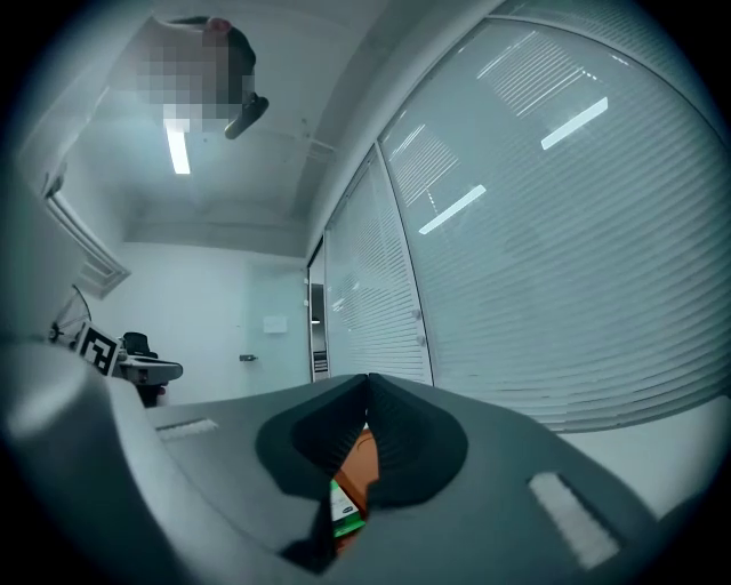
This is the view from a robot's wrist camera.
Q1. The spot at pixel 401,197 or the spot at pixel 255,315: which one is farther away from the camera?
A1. spot at pixel 255,315

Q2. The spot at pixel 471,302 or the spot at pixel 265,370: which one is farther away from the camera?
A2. spot at pixel 265,370

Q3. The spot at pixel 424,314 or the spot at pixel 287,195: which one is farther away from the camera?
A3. spot at pixel 287,195

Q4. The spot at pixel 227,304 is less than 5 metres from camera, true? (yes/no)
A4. Yes.

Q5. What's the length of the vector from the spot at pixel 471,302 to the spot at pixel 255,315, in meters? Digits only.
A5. 2.37

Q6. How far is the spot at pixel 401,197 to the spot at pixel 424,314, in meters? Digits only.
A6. 0.54

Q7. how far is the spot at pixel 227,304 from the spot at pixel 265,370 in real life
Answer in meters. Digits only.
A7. 0.98

